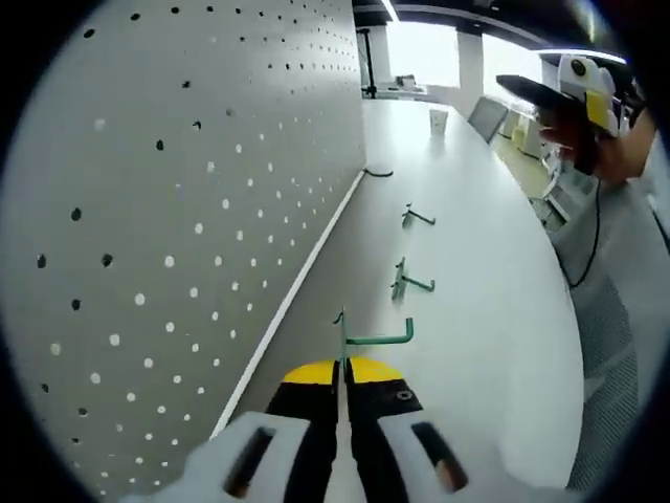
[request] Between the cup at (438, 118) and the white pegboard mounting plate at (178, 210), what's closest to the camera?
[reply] the white pegboard mounting plate
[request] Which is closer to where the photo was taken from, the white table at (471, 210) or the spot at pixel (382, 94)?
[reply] the white table at (471, 210)
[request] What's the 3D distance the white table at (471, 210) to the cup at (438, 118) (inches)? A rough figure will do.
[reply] 20 inches
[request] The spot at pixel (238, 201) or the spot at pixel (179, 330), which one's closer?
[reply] the spot at pixel (179, 330)
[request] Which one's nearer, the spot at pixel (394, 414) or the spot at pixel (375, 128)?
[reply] the spot at pixel (394, 414)
